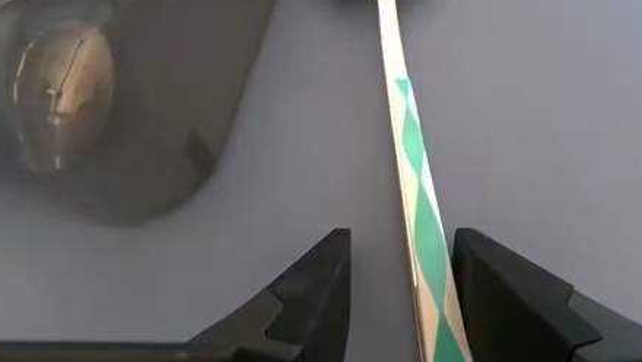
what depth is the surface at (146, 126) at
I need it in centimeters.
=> 11
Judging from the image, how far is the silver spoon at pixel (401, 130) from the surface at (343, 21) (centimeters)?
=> 3
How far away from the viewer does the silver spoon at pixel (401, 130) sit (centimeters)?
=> 11
